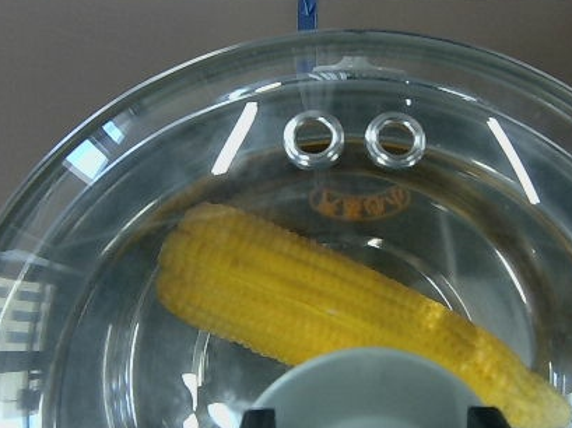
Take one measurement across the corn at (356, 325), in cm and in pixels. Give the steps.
Physical span ≈ 16.6 cm
Edge pixels: (164, 246), (571, 415)
Span in pixels = √((571 − 164)² + (415 − 246)²) = 441 px
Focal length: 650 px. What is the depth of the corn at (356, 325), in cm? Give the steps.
Depth = focal length × physical span ÷ span in pixels = 650 × 16.6 ÷ 441 = 24.5 cm
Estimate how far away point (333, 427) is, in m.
0.149
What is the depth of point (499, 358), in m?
0.257
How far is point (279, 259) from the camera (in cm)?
24.8
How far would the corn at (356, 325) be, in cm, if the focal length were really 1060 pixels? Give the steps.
Depth = focal length × physical span ÷ span in pixels = 1060 × 16.6 ÷ 441 = 39.9 cm
